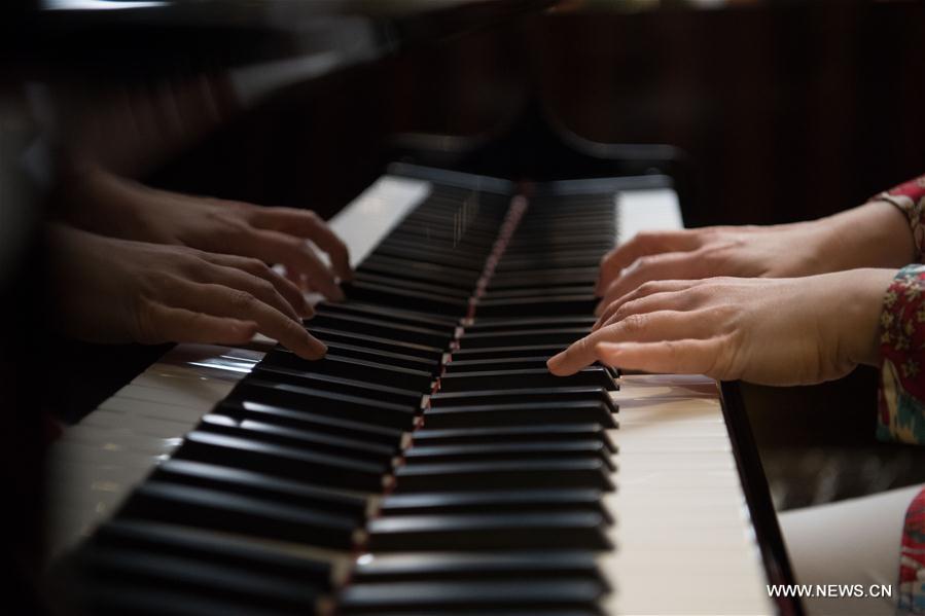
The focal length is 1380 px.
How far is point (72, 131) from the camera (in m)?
0.534
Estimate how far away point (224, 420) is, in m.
0.591
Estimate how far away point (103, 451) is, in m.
0.562
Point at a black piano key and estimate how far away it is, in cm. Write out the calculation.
Position in the image: (476, 567)
Opposite edges: (353, 571), (596, 565)
Apparent span = sqrt((596 - 353)^2 + (571 - 565)^2) = 243 px
Physical span: about 9.3 cm
Depth = focal length * physical span / apparent span = 1380 * 9.3 / 243 = 52.8 cm
